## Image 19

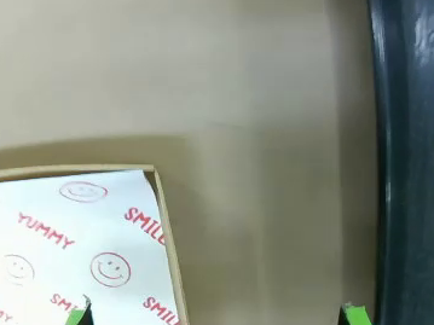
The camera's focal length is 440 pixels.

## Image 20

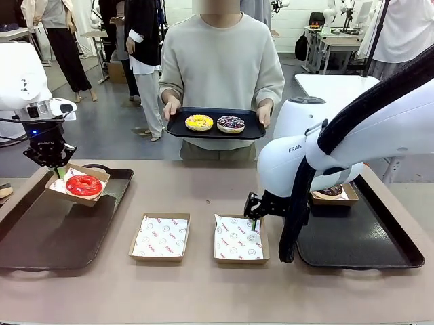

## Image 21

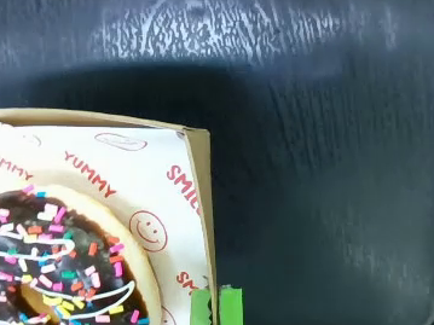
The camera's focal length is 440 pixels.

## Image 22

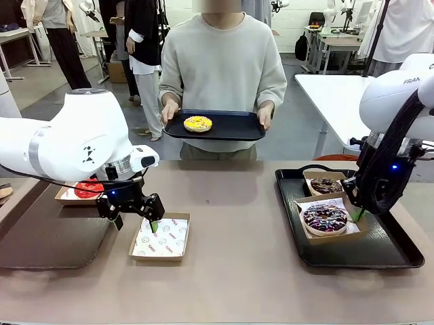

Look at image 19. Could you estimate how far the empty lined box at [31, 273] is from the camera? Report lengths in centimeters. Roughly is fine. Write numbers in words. eighteen centimetres
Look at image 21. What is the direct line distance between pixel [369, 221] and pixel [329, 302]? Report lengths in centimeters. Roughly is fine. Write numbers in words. five centimetres
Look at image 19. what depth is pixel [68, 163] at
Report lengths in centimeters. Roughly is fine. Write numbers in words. seventeen centimetres
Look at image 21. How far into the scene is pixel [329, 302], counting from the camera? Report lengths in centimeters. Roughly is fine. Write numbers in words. twenty-two centimetres
